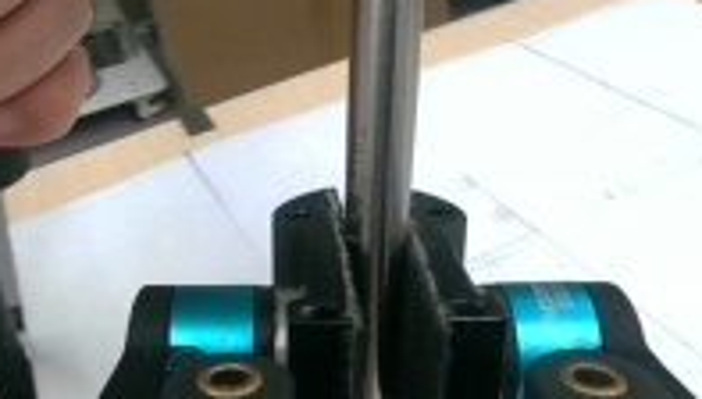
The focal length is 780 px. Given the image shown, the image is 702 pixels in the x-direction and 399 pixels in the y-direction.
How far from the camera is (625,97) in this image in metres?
0.489

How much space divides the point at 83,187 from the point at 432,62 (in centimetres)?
26.5

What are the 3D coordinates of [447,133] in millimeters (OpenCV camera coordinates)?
(58, -40, 484)

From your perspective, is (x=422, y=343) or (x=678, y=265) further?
(x=678, y=265)

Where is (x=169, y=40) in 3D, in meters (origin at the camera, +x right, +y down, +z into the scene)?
(-0.436, -0.378, 1.832)

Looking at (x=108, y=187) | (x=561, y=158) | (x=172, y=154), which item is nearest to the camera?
(x=561, y=158)

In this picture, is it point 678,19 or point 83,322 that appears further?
point 678,19

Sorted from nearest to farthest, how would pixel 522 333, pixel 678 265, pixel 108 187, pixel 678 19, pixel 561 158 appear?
pixel 522 333 → pixel 678 265 → pixel 561 158 → pixel 108 187 → pixel 678 19

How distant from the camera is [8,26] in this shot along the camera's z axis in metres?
0.174

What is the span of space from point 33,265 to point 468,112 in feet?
0.924

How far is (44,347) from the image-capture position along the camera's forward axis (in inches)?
14.45

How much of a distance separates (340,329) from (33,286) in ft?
1.226

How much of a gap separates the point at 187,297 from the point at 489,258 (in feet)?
1.000

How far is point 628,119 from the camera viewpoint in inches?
18.41

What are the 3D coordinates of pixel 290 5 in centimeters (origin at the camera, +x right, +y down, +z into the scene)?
(-15.2, -47.2, 190.0)

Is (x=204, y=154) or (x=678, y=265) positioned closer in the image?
(x=678, y=265)

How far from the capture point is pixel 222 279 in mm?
393

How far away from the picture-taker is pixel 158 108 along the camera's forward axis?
2005 mm

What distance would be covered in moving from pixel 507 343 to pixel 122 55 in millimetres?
2184

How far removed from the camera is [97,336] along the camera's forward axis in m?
0.368

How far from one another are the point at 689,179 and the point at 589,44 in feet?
0.588

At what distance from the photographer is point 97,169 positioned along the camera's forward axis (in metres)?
0.525

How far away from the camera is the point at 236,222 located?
1.425ft
